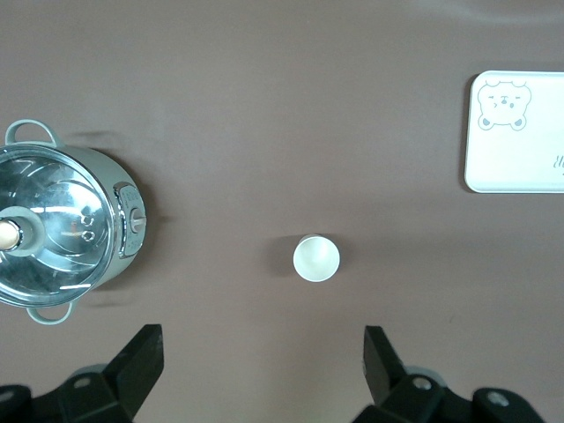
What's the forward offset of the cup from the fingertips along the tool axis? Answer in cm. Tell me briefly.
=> 41.8 cm or so.
